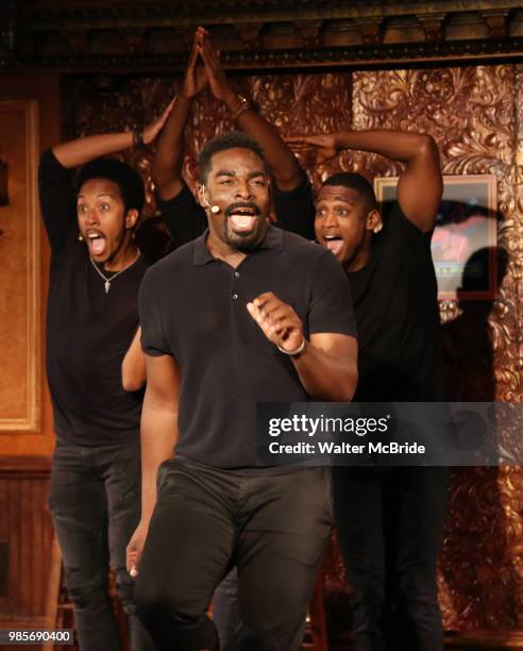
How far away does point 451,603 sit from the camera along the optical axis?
23.6ft

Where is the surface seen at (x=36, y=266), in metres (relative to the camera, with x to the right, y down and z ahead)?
(-0.68, -0.18, 7.35)

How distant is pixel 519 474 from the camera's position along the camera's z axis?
23.5 ft

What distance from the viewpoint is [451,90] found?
712cm

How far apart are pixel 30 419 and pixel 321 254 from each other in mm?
2715

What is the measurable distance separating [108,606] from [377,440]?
2.72ft

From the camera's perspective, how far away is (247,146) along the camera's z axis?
4.83m

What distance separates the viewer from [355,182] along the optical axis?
21.0 feet

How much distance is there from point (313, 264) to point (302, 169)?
1.92 meters

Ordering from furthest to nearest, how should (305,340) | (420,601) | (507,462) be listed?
(507,462)
(420,601)
(305,340)

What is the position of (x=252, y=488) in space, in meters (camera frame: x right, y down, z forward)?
(-0.02, 0.31, 4.58)

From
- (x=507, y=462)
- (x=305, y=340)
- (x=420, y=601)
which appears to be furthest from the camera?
(x=507, y=462)

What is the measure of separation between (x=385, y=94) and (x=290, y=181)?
0.85m

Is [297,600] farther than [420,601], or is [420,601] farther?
[420,601]

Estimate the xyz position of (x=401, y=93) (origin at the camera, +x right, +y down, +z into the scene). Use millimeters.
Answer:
(413, -686, 7172)

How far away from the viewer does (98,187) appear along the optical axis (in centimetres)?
652

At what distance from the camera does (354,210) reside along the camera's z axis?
6.35 meters

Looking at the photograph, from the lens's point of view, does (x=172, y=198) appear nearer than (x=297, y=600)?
No

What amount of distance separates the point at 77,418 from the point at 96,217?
555 millimetres

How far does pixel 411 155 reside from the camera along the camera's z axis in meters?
6.25

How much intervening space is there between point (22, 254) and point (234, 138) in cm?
261

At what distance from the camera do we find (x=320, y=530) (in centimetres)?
460

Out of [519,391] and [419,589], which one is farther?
[519,391]
